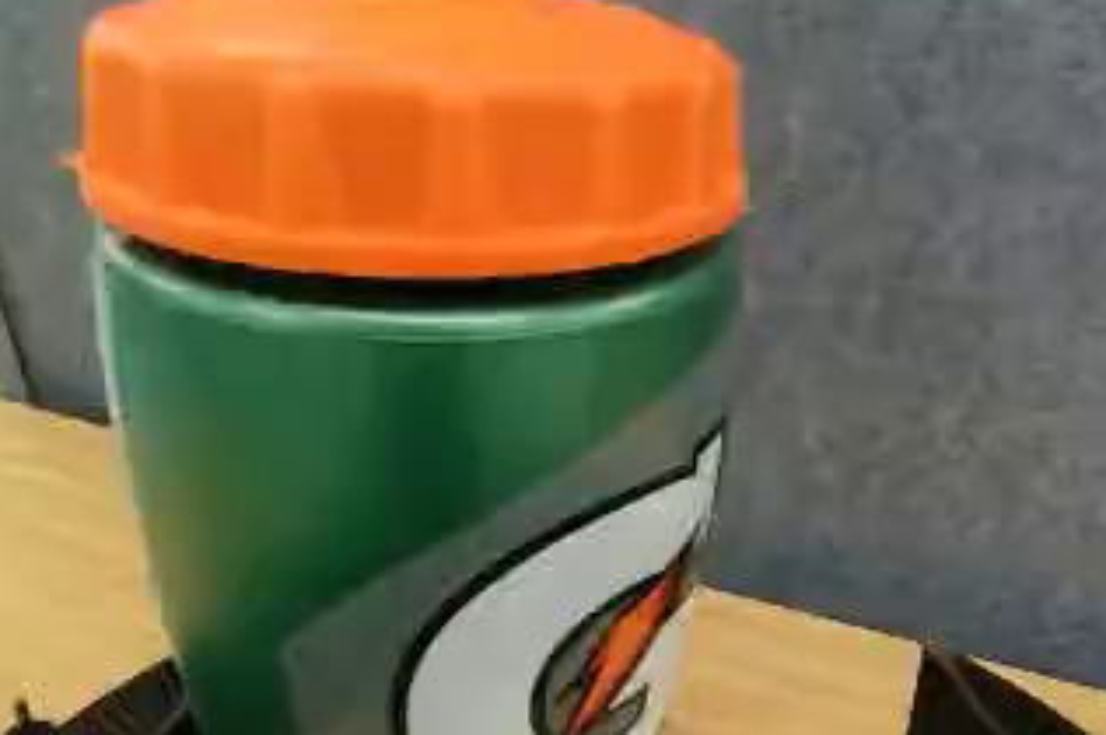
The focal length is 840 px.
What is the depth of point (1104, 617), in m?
0.307
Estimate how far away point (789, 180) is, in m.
0.268
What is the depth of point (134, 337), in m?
0.081
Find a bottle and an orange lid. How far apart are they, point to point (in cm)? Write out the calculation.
Bottle: at (418, 201), depth ≈ 6.8 cm
Orange lid: at (400, 113), depth ≈ 6.5 cm
Offset in the image plane ≈ 0.6 cm
Depth offset = 6.8 - 6.5 = 0.3 cm
Distance = √(offset in the image plane² + depth offset²) = √(0.6² + 0.3²) = 0.7 cm
